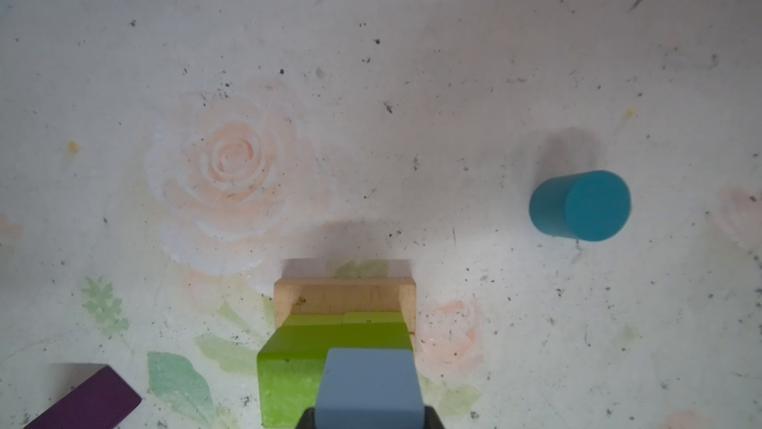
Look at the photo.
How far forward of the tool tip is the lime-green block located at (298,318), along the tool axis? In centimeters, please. 5.9
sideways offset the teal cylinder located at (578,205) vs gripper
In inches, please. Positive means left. -3.8
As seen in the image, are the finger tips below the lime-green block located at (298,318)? yes
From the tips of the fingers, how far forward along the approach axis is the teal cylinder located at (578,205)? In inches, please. 2.6
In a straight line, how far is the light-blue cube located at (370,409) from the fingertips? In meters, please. 0.016
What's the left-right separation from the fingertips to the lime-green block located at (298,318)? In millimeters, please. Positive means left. +33
